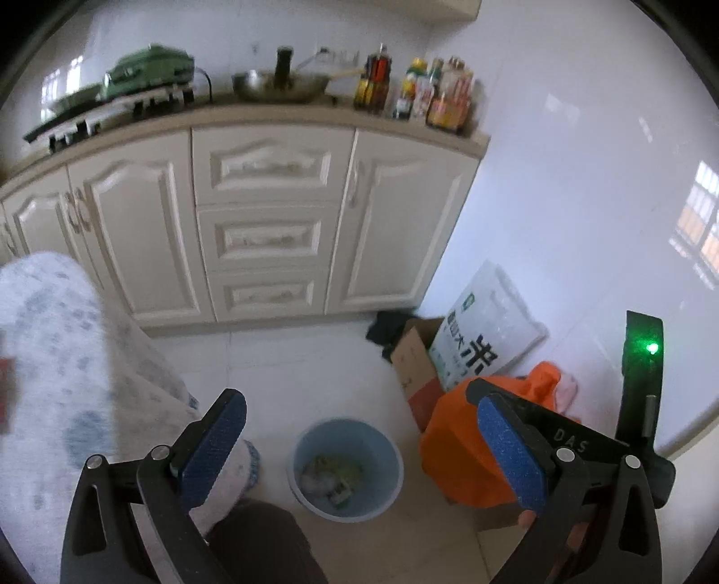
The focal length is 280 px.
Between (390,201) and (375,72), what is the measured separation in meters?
0.52

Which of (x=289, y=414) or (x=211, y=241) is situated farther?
(x=289, y=414)

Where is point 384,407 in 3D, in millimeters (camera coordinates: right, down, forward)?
(103, 315, 933)

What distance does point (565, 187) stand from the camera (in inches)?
19.33

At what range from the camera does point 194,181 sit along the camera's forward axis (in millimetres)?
554

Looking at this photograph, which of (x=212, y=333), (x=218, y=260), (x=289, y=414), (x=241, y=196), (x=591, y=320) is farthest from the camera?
(x=212, y=333)

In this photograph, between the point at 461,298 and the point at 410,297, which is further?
the point at 410,297

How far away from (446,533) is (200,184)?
116.7 cm

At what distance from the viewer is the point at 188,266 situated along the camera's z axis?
0.72m

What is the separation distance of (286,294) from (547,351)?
779 millimetres

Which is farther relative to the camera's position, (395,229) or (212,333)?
(212,333)

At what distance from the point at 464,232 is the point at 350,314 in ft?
1.80

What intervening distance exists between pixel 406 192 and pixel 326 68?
667mm

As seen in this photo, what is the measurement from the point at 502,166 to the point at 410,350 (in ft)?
2.13

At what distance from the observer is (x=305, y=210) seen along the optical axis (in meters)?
0.71

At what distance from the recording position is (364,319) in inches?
46.53

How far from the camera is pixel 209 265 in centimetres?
74.2

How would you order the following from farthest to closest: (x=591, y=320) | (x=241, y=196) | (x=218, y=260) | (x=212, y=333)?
(x=212, y=333) > (x=218, y=260) > (x=241, y=196) > (x=591, y=320)

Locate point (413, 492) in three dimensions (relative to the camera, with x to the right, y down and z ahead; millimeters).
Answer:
(180, 539, 736)

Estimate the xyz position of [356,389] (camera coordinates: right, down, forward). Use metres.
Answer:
(0.009, 0.260, 0.965)

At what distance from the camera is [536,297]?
62.7 cm

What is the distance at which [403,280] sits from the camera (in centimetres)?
99.4

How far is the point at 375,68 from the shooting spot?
2.341ft
